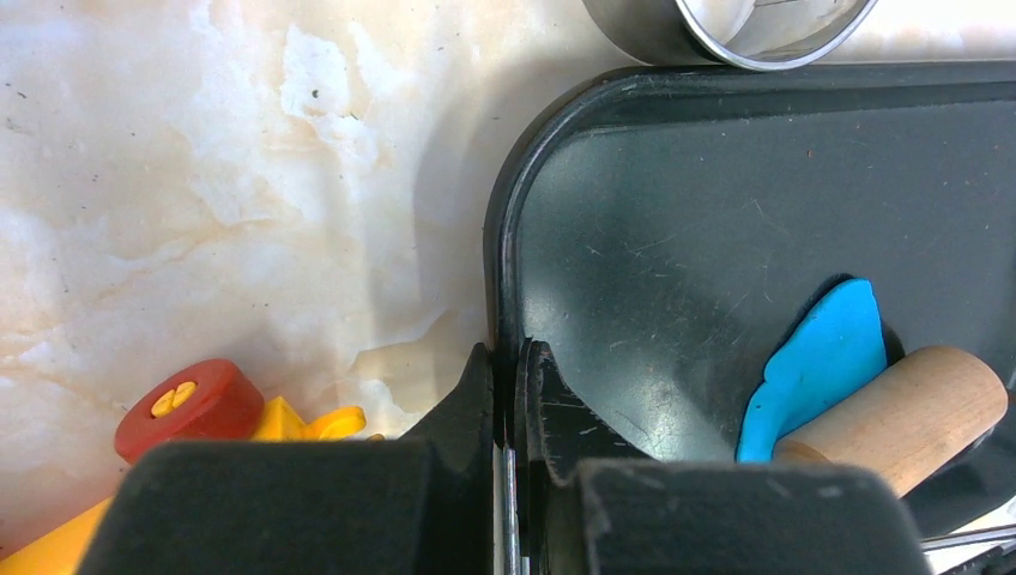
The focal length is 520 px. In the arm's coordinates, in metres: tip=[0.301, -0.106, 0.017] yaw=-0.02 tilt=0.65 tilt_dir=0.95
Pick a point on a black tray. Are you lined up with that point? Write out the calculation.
Black tray: pixel (707, 188)
Spot straight below the gripper: (509, 347)
Gap right in the image ~ 0.067 m
Gap up in the image ~ 0.043 m
Image right, in the arm's axes = (cos(yaw), sin(yaw)) = (cos(-0.02), sin(-0.02)) = (1.000, -0.020)
Image up, in the arm's axes = (-sin(yaw), cos(yaw)) = (0.020, 1.000)
Move = gap right * image right + gap up * image up = 0.067 * (1.000, -0.020) + 0.043 * (0.020, 1.000) = (0.068, 0.042) m
Target = tip + move = (0.301, -0.106) + (0.068, 0.042) = (0.369, -0.064) m
Distance to move = sqrt(0.068**2 + 0.042**2) = 0.080 m
Lined up (within 0.02 m)? 0.080 >= 0.02, so no
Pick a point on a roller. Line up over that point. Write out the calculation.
Roller: pixel (932, 404)
Spot straight below the gripper: (509, 347)
Gap right in the image ~ 0.178 m
Gap up in the image ~ -0.048 m
Image right, in the arm's axes = (cos(yaw), sin(yaw)) = (cos(-0.02), sin(-0.02)) = (1.000, -0.020)
Image up, in the arm's axes = (-sin(yaw), cos(yaw)) = (0.020, 1.000)
Move = gap right * image right + gap up * image up = 0.178 * (1.000, -0.020) + (-0.048) * (0.020, 1.000) = (0.177, -0.052) m
Target = tip + move = (0.301, -0.106) + (0.177, -0.052) = (0.478, -0.158) m
Distance to move = sqrt(0.177**2 + (-0.052)**2) = 0.184 m
Lined up to begin with (within 0.02 m)? 0.184 >= 0.02, so no
